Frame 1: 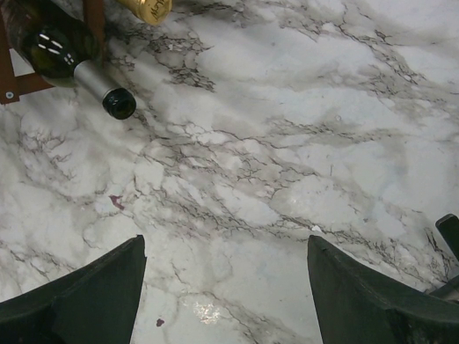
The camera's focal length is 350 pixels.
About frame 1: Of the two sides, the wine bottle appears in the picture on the left.
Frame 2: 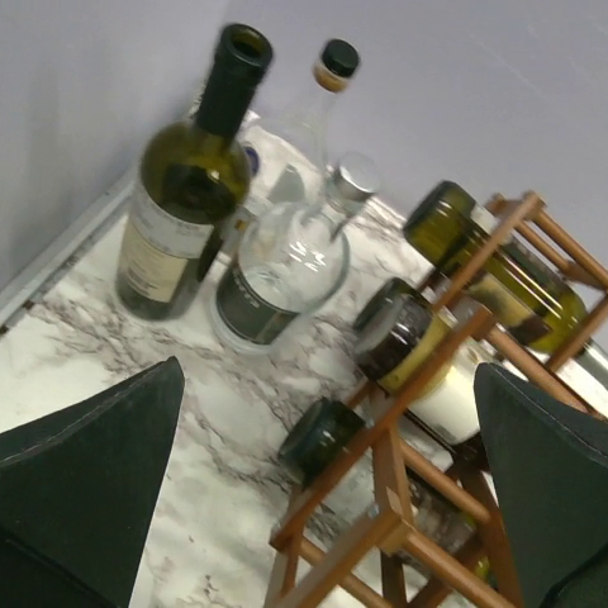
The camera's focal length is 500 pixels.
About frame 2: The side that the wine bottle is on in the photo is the right.
